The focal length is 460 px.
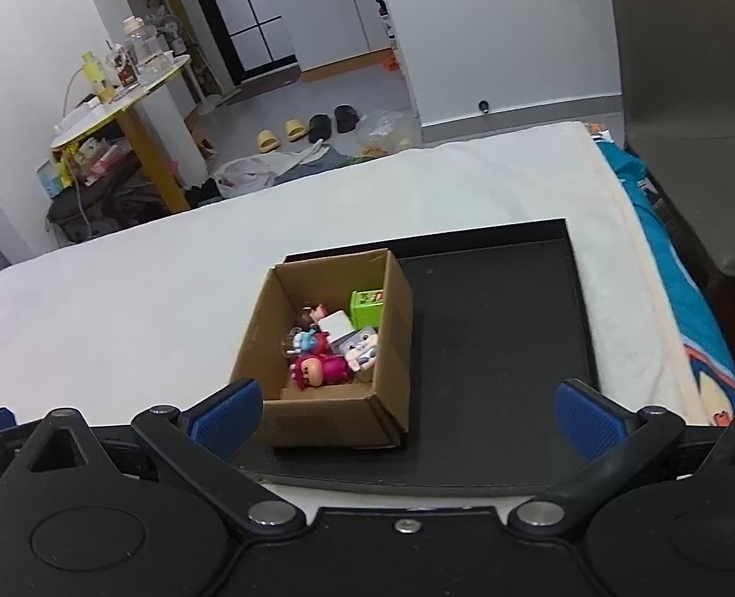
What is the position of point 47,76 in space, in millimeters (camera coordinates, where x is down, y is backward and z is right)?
(-1009, -1580, -1558)

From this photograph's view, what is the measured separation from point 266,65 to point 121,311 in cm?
319.3

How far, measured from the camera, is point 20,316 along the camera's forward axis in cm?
99.4

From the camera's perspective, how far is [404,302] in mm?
530

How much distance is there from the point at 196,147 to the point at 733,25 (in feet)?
7.678

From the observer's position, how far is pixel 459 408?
1.546ft

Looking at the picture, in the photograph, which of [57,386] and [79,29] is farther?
[79,29]

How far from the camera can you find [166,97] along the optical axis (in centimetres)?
197.0

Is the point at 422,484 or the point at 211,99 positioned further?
the point at 211,99

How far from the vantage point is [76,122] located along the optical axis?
1.329 meters

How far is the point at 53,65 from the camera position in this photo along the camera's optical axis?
157.6 centimetres

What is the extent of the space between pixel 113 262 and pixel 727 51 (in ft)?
4.810

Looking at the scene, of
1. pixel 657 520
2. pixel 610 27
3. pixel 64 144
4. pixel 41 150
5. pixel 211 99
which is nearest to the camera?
pixel 657 520

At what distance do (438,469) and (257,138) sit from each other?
226.3 centimetres

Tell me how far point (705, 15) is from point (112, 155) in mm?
2069

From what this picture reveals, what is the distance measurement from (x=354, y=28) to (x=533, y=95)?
5.113ft

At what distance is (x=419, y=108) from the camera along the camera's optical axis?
5.835 feet

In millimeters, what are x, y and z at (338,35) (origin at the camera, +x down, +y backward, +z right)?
(-1738, -2668, -226)

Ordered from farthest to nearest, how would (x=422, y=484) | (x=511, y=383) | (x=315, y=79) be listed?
(x=315, y=79) > (x=511, y=383) > (x=422, y=484)

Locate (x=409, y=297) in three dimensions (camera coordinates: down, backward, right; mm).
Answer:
(-1, -546, 50)

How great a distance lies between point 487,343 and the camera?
0.517 m

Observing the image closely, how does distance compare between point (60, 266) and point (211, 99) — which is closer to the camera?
point (60, 266)

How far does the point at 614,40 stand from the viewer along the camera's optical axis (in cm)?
139.8
